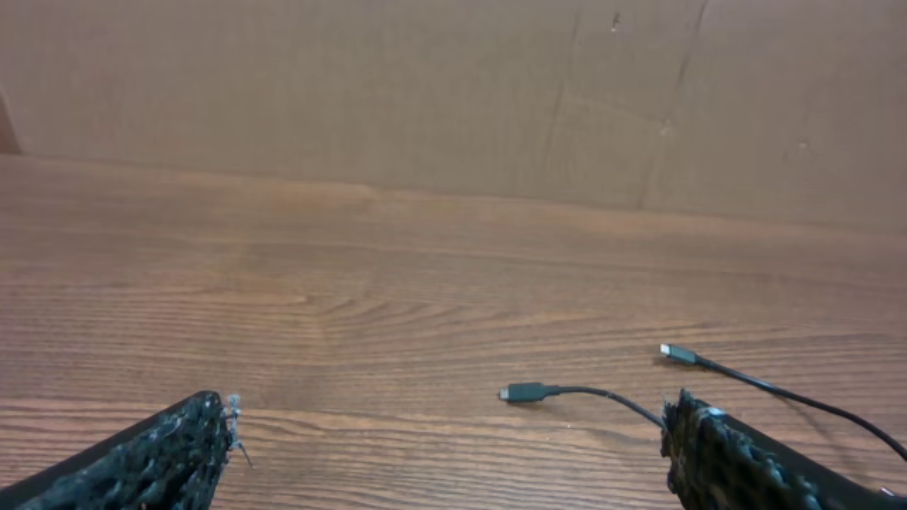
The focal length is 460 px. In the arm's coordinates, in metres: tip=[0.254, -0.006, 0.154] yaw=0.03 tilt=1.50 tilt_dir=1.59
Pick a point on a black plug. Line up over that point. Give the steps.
Black plug: at (523, 393)
Going straight down, the gripper lands: below the picture
Error right in the picture ≈ 0.067 m
Error up in the picture ≈ 0.160 m
Picture right, in the arm's axes = (cos(yaw), sin(yaw)) = (cos(0.03), sin(0.03)) = (1.000, 0.030)
Picture up, in the arm's axes = (-sin(yaw), cos(yaw)) = (-0.030, 1.000)
Move = error right × picture right + error up × picture up = 0.067 × (1.000, 0.030) + 0.160 × (-0.030, 1.000) = (0.062, 0.162) m
Target = tip + move = (0.254, -0.006) + (0.062, 0.162) = (0.316, 0.156) m
Distance to move = √(0.062² + 0.162²) = 0.173 m
Lined up to begin with (within 0.02 m)? 0.173 ≥ 0.02, so no
